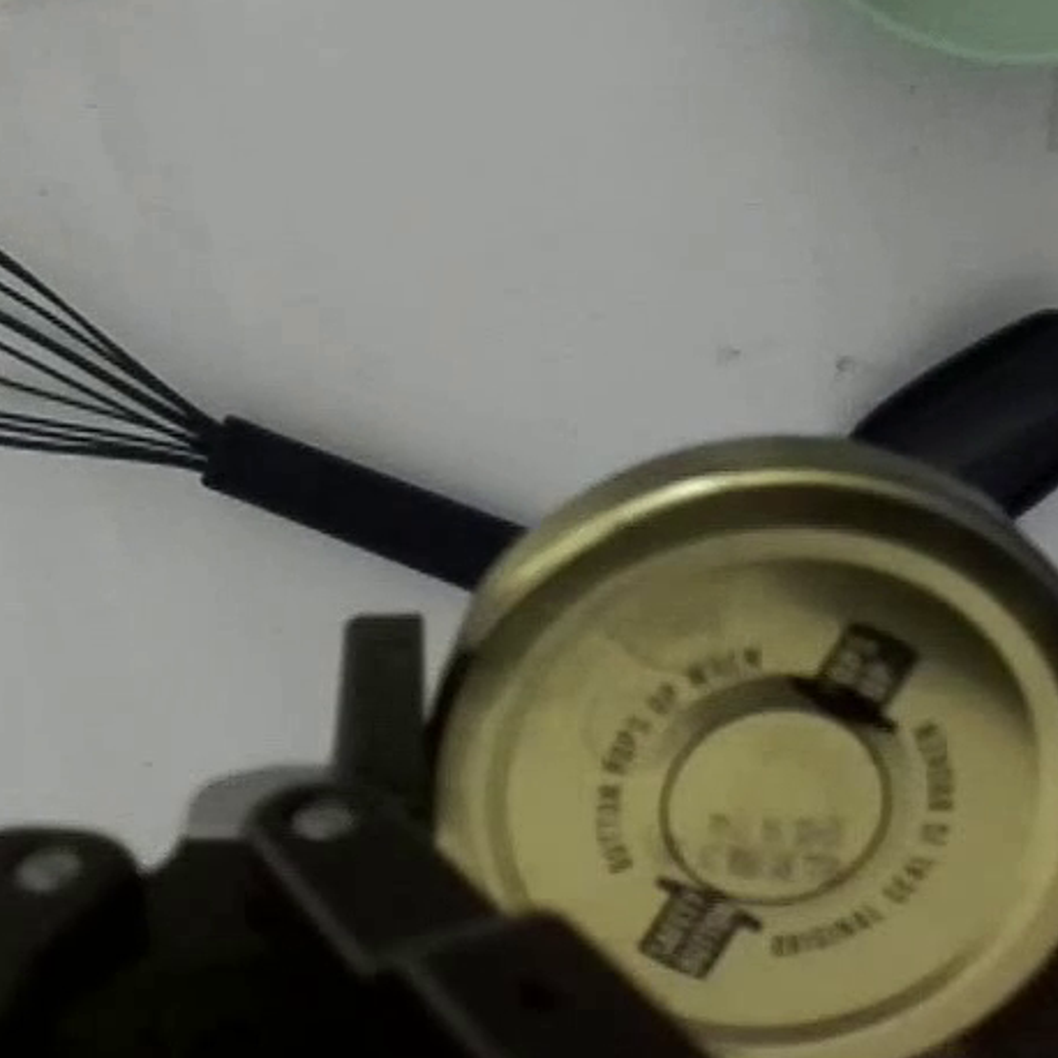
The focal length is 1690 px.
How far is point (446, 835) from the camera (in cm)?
16.6
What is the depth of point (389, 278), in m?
0.48
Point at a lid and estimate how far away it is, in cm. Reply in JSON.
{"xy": [768, 811], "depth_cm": 16.7}
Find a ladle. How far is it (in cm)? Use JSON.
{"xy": [1006, 407], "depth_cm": 46.6}
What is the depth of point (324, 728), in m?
0.52
